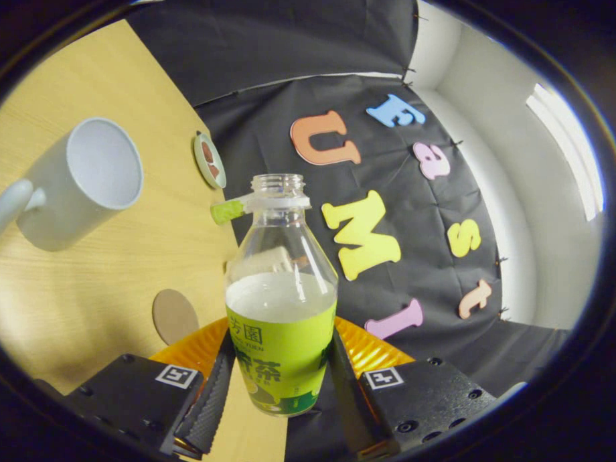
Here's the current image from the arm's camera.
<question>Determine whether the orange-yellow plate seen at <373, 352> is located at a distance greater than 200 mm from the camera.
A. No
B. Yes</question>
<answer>A</answer>
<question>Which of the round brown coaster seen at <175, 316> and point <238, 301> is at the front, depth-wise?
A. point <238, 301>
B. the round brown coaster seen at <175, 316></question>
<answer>A</answer>
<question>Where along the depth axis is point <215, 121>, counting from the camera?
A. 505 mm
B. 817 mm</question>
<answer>B</answer>
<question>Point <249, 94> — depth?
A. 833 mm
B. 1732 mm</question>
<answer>A</answer>
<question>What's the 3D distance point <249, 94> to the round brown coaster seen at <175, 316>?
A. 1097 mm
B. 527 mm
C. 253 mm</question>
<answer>A</answer>
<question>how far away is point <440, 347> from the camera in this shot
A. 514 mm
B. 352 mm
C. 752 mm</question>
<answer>C</answer>
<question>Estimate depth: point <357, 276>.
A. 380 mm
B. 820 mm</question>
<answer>B</answer>
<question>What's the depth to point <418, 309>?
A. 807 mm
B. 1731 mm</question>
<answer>A</answer>
